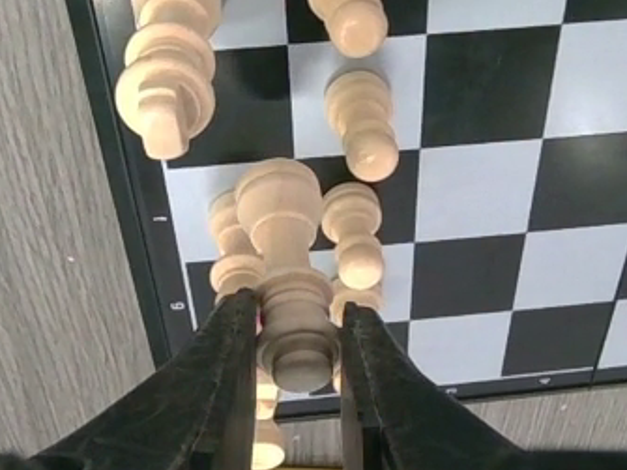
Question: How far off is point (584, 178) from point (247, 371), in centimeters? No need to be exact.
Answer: Around 13 centimeters, point to point.

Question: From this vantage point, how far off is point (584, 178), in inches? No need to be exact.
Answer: Somewhere near 8 inches.

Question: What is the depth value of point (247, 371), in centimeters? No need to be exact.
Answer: 12 centimeters or so.

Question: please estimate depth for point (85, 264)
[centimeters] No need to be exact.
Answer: Somewhere near 24 centimeters.

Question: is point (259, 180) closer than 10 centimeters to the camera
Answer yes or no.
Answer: no

